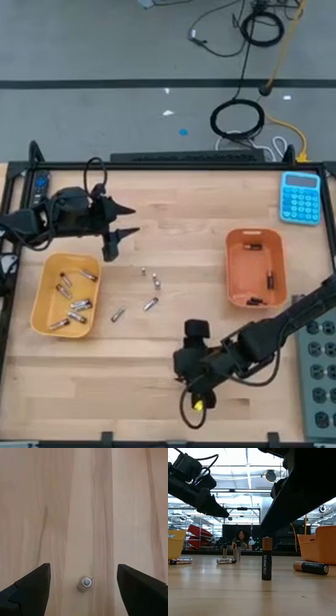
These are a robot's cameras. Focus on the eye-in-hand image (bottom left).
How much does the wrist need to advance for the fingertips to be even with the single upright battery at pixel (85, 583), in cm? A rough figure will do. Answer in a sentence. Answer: Depth-wise, along the approach, the single upright battery at pixel (85, 583) lies in front of the fingers by 3cm.
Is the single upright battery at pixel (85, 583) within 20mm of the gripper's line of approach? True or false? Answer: False.
